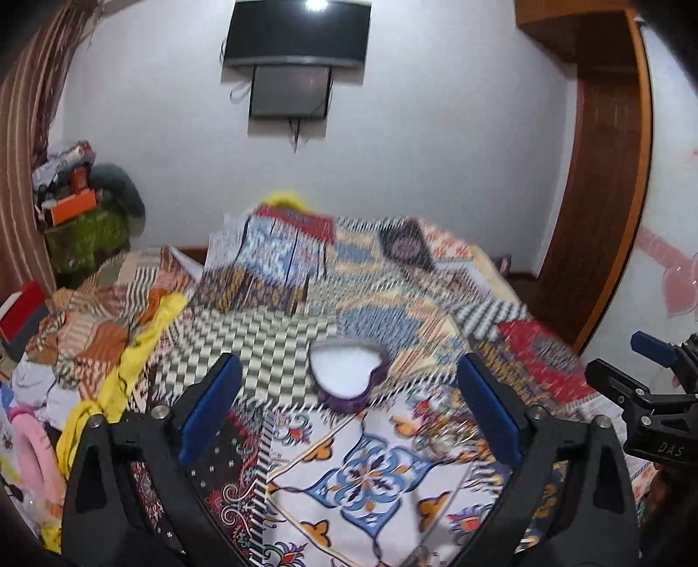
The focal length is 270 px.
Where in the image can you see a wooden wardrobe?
(606, 174)

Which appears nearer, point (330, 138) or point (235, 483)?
point (235, 483)

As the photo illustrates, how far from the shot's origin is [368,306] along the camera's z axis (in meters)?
0.445

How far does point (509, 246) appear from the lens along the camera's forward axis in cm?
183.8

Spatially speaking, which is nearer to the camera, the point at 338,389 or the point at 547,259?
the point at 338,389

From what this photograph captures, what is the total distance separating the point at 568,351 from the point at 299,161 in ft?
4.607

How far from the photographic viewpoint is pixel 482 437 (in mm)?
202

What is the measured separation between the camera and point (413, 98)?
48.04 inches

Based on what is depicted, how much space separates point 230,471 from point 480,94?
6.362 feet

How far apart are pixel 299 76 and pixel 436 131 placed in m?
0.825

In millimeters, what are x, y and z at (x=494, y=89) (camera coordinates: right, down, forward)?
(928, -1235, 1206)

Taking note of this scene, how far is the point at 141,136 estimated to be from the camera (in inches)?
40.17

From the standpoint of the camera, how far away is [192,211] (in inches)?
52.27

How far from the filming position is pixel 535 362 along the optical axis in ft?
1.048

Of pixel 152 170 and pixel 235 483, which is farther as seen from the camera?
pixel 152 170

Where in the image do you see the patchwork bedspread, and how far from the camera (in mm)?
(374, 475), 177 mm

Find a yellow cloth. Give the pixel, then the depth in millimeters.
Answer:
[130, 362], 308 millimeters

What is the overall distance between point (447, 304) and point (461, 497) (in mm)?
338

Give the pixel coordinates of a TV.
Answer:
[296,34]

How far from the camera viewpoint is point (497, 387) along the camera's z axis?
0.084 meters

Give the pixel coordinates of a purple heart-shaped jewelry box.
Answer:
[346,374]

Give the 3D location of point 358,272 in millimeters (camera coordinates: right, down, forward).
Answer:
(21, -20, 651)
